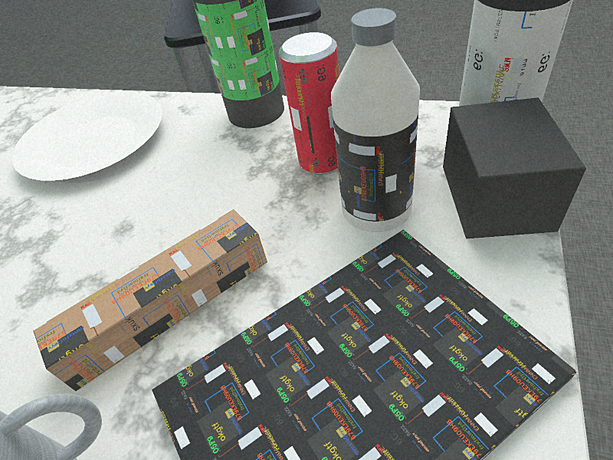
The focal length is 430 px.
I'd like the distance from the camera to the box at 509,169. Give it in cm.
32.9 cm or so.
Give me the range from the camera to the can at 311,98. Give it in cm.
That's 39.4 cm.
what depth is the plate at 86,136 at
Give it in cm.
Somewhere near 57.7 cm.
